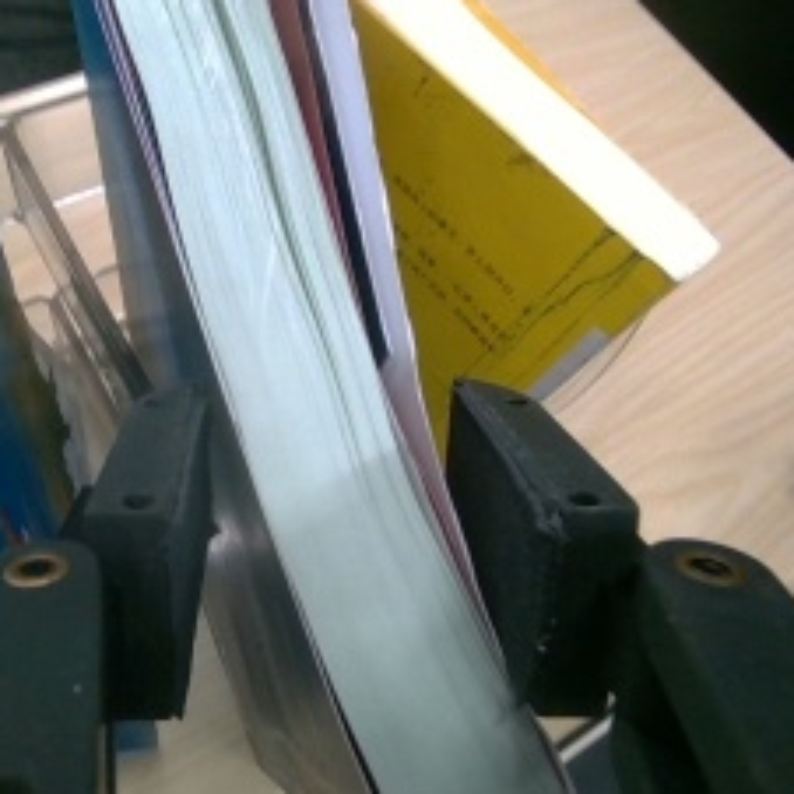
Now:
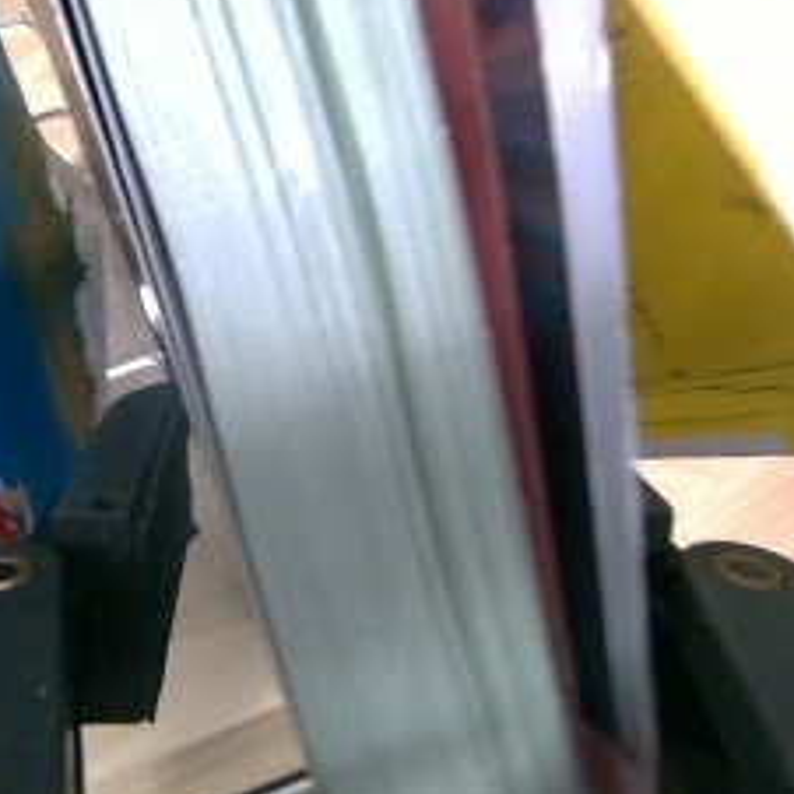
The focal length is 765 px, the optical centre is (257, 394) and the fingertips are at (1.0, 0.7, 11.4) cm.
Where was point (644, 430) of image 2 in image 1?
[525, 376]
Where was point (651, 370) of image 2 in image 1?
[510, 316]
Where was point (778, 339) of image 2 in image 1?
[566, 246]
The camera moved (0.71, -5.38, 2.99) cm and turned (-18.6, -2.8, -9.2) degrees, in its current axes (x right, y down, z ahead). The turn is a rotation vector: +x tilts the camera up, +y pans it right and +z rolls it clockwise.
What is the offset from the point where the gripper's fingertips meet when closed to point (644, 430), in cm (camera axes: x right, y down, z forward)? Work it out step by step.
Same point in image 1: (525, 376)
Lens distortion: small
Corrected for the turn = (525, 376) rotated by (18.6, 2.8, 9.2) degrees = (604, 166)
Disparity in y = 166 - 430 = -264 px
Pixels from centre = 166 - 394 = -228 px
Depth = (focal length × move down - pixels from centre × move ahead) / disparity = (765 × (-5.38) - (-228) × 2.99) / (-264) = (-4115.7 - (-681.72)) / (-264) = -3433.98 / (-264) = 13.0 cm
Right of the camera = (x - centre x) × depth / focal length = (644 - 257) × 13.0 / 765 = 6.6 cm
Down from the camera = (y - centre y) × depth / focal length = (430 - 394) × 13.0 / 765 = 0.6 cm
From the fingertips = (right, down, depth) - fingertips = (6.6, 0.6, 13.0) - (1.0, 0.7, 11.4) = (5.6, -0.1, 1.6) cm
Would closing now pinch that exact spot? no
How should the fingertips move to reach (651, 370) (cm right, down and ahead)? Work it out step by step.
Same point in image 1: (510, 316)
Lens distortion: small
Corrected for the turn = (510, 316) rotated by (18.6, 2.8, 9.2) degrees = (607, 95)
Disparity in y = 95 - 370 = -275 px
Pixels from centre = 95 - 394 = -299 px
Depth = (focal length × move down - pixels from centre × move ahead) / disparity = (765 × (-5.38) - (-299) × 2.99) / (-275) = (-4115.7 - (-894.01)) / (-275) = -3221.69 / (-275) = 11.7 cm
Right of the camera = (x - centre x) × depth / focal length = (651 - 257) × 11.7 / 765 = 6.0 cm
Down from the camera = (y - centre y) × depth / focal length = (370 - 394) × 11.7 / 765 = -0.4 cm
From the fingertips = (right, down, depth) - fingertips = (6.0, -0.4, 11.7) - (1.0, 0.7, 11.4) = (5.0, -1.1, 0.3) cm
Would closing now pinch that exact spot? no
